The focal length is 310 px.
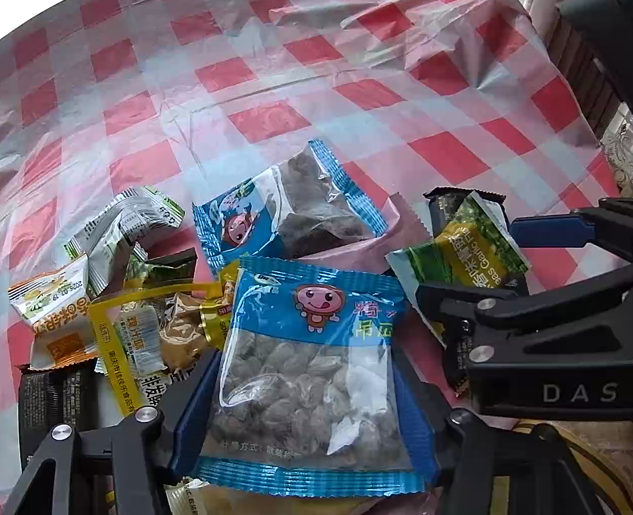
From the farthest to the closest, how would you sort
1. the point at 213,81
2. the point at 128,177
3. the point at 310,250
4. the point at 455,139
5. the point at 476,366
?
the point at 213,81, the point at 455,139, the point at 128,177, the point at 310,250, the point at 476,366

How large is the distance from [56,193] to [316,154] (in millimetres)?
226

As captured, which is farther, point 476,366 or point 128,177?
point 128,177

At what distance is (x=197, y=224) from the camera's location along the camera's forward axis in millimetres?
174

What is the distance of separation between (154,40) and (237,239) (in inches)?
13.03

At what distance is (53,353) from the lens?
11.0 centimetres

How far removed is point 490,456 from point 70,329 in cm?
17.7

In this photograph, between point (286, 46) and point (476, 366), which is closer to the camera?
point (476, 366)

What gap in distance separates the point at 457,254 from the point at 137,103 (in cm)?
32.6

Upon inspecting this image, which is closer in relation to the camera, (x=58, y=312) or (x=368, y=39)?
(x=58, y=312)

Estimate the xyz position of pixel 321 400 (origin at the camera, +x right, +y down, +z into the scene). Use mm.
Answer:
(2, 47, 96)

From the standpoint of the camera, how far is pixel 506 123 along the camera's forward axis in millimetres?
282

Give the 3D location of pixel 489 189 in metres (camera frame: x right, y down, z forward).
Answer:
(0.137, -0.055, 0.215)

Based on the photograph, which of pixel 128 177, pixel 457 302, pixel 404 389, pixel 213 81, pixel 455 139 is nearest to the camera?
pixel 404 389

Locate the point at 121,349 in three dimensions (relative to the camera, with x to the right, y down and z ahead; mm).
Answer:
(-87, 40, 115)

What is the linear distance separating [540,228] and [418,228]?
0.077 meters

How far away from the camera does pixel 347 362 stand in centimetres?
10.7

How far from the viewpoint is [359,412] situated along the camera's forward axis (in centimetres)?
9.3

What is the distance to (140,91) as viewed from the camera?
10.54 inches

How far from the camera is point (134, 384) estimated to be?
0.112 m

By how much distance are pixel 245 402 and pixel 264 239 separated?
0.080 metres

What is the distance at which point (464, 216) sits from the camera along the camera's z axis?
0.151 meters

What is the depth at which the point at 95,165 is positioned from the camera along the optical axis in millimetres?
215
